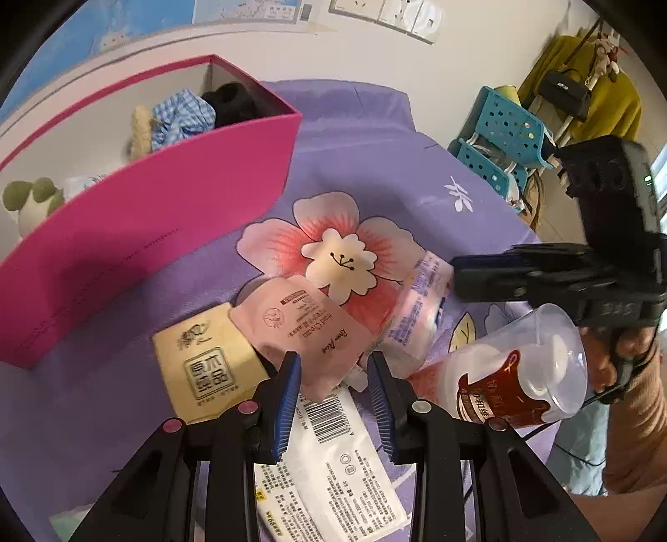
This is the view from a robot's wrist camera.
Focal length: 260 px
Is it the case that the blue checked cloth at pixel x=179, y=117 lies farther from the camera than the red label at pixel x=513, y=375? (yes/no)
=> Yes
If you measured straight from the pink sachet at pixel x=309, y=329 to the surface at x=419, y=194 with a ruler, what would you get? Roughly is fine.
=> 22 centimetres
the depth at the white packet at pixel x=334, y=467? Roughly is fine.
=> 12 centimetres
